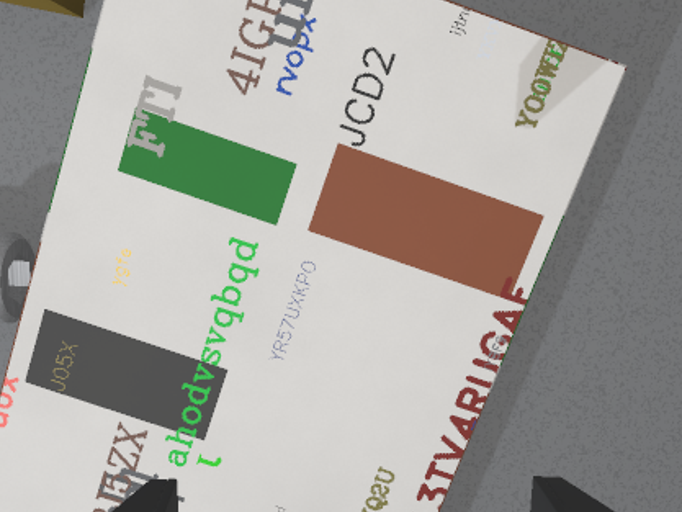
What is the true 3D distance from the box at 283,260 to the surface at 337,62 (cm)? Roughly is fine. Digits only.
6
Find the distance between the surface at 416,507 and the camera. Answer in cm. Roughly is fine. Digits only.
21
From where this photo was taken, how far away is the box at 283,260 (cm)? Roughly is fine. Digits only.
20
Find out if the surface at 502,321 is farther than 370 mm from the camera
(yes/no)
no
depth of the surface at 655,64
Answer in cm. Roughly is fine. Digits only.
23
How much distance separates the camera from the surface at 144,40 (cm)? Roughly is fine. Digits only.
19
